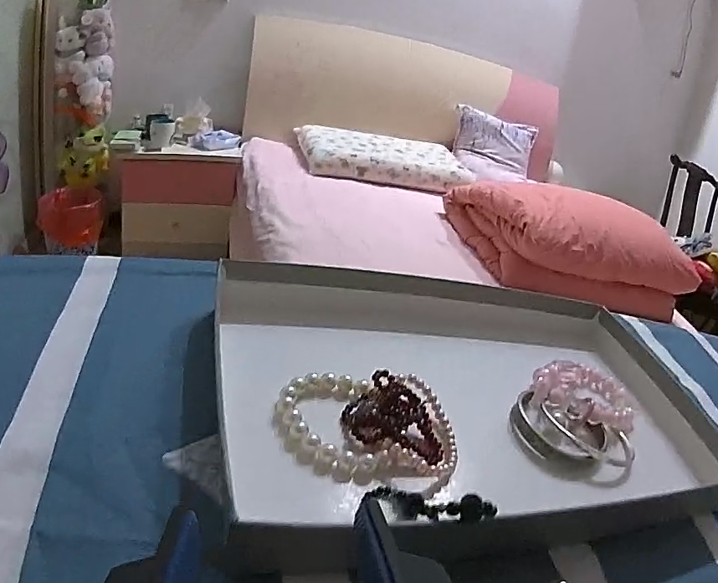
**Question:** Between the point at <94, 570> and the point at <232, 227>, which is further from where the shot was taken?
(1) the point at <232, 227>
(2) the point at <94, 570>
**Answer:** 1

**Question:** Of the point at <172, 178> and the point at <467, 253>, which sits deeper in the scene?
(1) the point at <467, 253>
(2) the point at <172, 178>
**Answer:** 2

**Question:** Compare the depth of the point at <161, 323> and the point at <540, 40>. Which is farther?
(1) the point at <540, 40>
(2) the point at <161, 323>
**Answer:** 1

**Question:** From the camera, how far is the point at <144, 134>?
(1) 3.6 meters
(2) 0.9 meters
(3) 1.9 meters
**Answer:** 3

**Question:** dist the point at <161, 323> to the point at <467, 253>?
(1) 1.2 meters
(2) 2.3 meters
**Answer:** 1

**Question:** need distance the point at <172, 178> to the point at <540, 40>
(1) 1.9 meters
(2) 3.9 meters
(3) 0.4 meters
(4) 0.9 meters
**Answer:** 1

